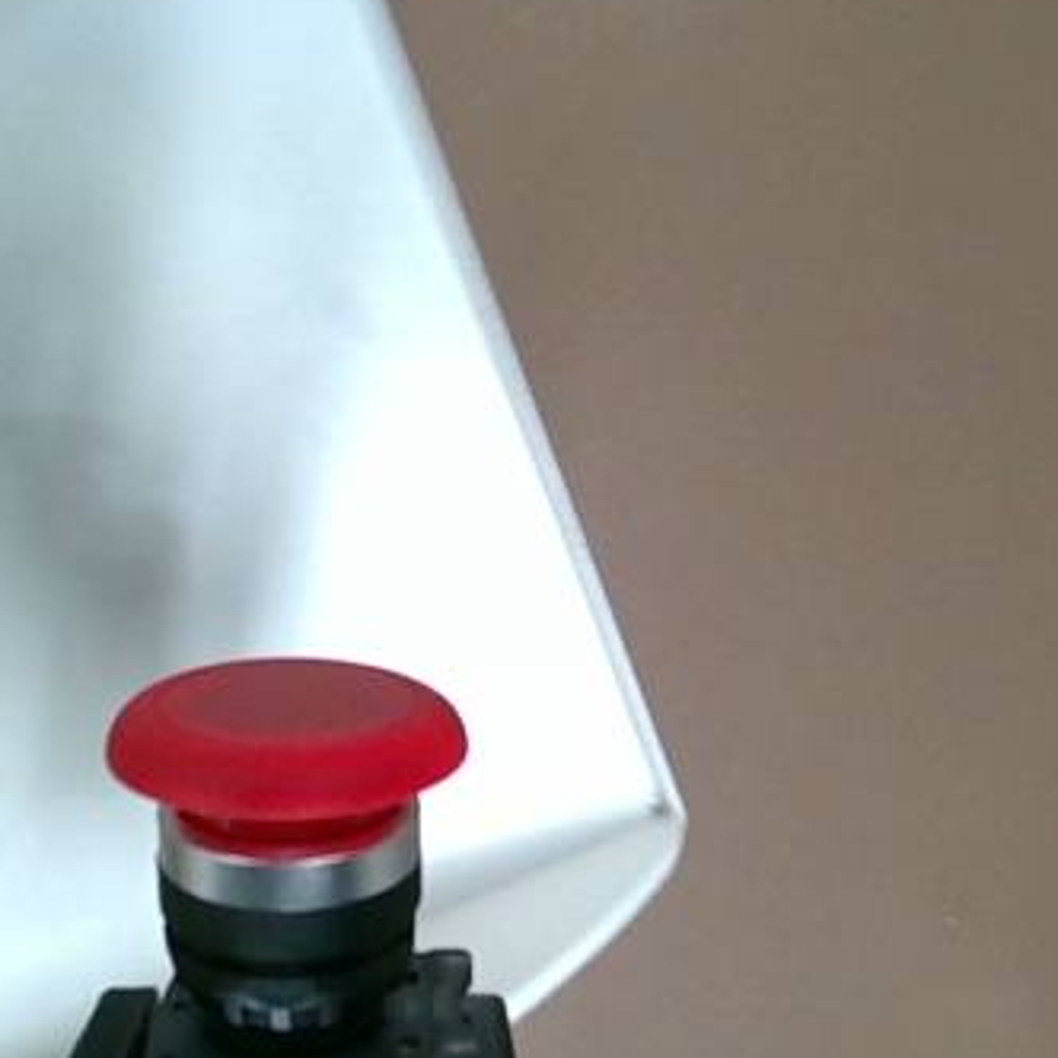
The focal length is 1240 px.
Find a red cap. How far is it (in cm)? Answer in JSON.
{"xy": [278, 756], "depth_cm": 12.6}
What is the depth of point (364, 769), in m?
0.126
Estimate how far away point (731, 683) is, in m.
0.445
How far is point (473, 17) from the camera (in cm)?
40.1
